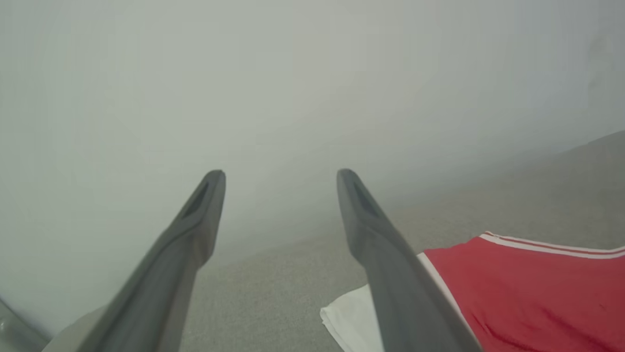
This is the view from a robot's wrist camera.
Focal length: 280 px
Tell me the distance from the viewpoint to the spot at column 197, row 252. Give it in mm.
78 mm
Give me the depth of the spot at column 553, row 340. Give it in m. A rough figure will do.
0.23 m
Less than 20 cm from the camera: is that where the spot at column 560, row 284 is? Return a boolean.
false
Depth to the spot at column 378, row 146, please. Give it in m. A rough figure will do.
0.58 m
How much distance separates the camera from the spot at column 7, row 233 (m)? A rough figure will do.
0.47 m
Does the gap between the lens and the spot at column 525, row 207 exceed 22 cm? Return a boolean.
true
